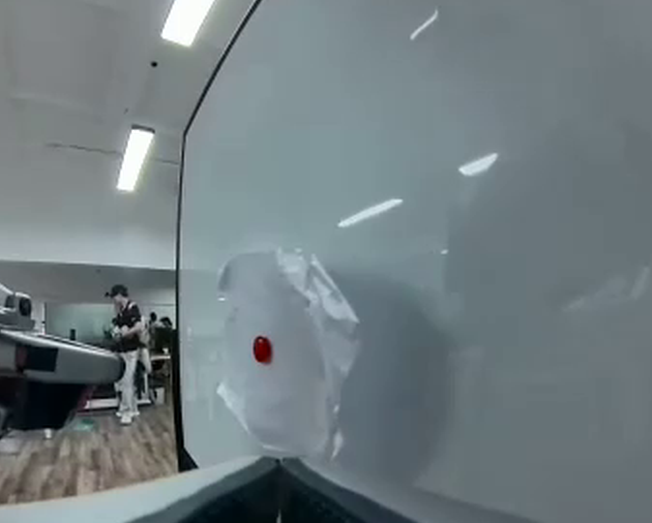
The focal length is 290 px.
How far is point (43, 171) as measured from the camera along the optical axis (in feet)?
10.268

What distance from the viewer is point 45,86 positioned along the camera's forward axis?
2.246 metres

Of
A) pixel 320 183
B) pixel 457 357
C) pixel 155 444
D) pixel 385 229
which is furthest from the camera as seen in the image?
pixel 155 444

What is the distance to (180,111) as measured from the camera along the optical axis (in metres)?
3.165

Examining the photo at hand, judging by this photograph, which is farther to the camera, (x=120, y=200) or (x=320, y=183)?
(x=120, y=200)

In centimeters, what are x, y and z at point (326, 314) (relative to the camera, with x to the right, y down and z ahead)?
(0.0, 3.4, 18.4)

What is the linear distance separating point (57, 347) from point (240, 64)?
53.6 centimetres

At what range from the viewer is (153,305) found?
476.3 centimetres

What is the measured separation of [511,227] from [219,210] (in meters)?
0.437

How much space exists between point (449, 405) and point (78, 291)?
5.756 m

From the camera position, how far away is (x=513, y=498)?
4.11 inches

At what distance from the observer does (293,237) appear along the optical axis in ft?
0.941

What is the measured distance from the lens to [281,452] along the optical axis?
0.251m

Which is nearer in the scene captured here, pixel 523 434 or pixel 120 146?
pixel 523 434

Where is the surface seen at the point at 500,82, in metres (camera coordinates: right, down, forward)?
(0.098, -0.102, 0.147)

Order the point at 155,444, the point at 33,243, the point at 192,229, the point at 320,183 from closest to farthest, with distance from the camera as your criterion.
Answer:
1. the point at 320,183
2. the point at 192,229
3. the point at 155,444
4. the point at 33,243

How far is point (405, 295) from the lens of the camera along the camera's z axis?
18.0 centimetres

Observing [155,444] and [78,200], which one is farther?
[78,200]

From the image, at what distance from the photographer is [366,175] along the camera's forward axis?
0.220m

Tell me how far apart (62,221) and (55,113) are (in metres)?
1.567

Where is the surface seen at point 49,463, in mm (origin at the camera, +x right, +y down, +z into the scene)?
(-2400, 1699, 1472)

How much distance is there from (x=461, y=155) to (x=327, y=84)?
0.170m

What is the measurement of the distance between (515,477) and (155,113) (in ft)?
13.637
